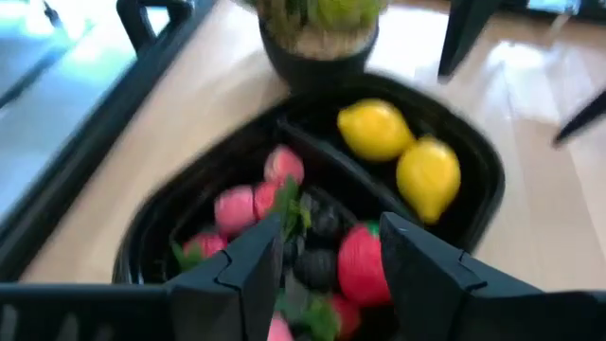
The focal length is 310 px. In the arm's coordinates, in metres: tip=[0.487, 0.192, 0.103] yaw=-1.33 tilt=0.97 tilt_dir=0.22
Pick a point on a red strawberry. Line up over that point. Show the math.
Red strawberry: at (362, 267)
Spot straight below the gripper: (318, 292)
Error right in the picture ~ 0.024 m
Error up in the picture ~ 0.010 m
Picture right, in the arm's axes = (cos(yaw), sin(yaw)) = (cos(-1.33), sin(-1.33)) = (0.238, -0.971)
Picture up, in the arm's axes = (-sin(yaw), cos(yaw)) = (0.971, 0.238)
Move = error right * picture right + error up * picture up = 0.024 * (0.238, -0.971) + 0.010 * (0.971, 0.238) = (0.015, -0.021) m
New position = tip + move = (0.487, 0.192) + (0.015, -0.021) = (0.502, 0.171) m
Length of the move = sqrt(0.015**2 + (-0.021)**2) = 0.026 m
Lined up already (within 0.02 m)? 0.026 >= 0.02, so no
